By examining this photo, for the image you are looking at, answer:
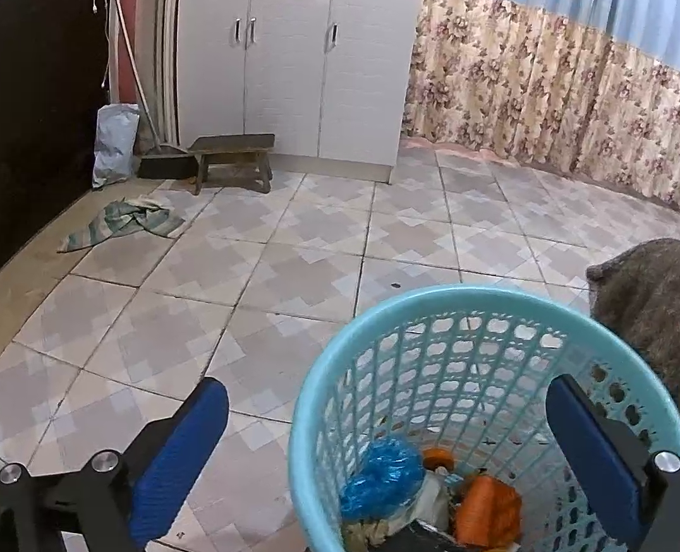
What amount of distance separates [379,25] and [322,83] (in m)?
0.320

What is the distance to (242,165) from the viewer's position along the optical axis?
156.8cm

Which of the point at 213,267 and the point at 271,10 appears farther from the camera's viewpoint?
the point at 271,10

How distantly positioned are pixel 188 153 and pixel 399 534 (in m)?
1.498

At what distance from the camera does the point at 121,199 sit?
1390mm

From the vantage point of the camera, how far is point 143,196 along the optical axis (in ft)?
4.649

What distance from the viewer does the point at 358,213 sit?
4.617 ft

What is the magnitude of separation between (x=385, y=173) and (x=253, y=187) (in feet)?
1.832

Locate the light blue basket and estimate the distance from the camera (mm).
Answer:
(316, 395), 196 mm

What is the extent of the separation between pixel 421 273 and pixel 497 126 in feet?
4.378

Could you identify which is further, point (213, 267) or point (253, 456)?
point (213, 267)

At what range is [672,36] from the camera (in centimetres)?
131.8

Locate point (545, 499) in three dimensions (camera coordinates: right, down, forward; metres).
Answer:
(0.184, 0.210, 0.282)

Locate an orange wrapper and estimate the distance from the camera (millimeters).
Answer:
[486,511], 285 millimeters

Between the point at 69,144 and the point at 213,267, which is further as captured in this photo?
the point at 69,144

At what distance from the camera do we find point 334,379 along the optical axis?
217 millimetres

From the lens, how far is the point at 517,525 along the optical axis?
0.294m

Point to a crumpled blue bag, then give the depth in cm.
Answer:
(382, 477), 28.9 cm

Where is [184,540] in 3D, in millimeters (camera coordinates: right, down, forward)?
(-275, 439, 508)

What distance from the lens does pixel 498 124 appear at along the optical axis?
1.952 meters
